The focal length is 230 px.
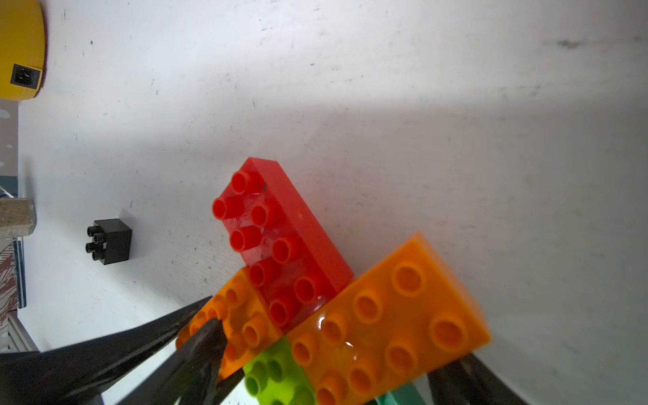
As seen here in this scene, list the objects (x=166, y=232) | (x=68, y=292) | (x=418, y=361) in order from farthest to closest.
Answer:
(x=68, y=292) → (x=166, y=232) → (x=418, y=361)

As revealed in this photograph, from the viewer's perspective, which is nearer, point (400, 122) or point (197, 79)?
point (400, 122)

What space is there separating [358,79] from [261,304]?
108 mm

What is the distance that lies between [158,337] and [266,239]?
70 millimetres

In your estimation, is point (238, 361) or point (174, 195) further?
point (174, 195)

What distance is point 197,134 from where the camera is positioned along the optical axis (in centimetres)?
17.3

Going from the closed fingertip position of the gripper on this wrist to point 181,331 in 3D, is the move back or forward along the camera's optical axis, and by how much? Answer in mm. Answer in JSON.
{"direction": "forward", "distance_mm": 18}

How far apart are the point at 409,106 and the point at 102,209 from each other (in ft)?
1.086

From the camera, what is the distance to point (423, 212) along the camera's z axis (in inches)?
3.99

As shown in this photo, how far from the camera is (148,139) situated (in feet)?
0.677

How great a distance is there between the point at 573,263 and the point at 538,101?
0.055 metres

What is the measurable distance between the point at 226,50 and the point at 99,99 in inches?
8.17

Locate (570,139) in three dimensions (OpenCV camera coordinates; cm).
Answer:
(8.7, -2.0, 7.9)

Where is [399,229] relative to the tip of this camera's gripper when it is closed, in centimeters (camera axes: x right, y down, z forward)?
(3.6, -3.8, 1.1)

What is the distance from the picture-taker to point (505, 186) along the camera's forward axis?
0.288 ft

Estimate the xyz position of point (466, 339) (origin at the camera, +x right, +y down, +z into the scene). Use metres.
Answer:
(0.039, 0.035, 0.061)

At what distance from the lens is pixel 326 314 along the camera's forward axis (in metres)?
0.081

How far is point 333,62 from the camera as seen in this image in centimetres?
11.9

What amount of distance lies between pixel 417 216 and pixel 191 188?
0.164 meters

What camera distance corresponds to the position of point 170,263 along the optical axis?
19.6 cm

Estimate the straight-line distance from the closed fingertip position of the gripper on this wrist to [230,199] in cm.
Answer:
6.6

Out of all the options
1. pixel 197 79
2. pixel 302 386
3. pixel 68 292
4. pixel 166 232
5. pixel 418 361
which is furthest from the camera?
pixel 68 292

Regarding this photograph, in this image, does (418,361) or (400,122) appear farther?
(400,122)

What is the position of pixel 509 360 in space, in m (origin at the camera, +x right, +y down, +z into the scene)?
(0.075, 0.059, 0.090)

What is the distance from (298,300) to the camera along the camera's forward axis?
0.091 metres

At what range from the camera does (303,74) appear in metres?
0.128

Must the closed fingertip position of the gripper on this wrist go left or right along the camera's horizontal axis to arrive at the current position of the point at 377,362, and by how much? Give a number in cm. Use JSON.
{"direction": "right", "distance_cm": 1.7}
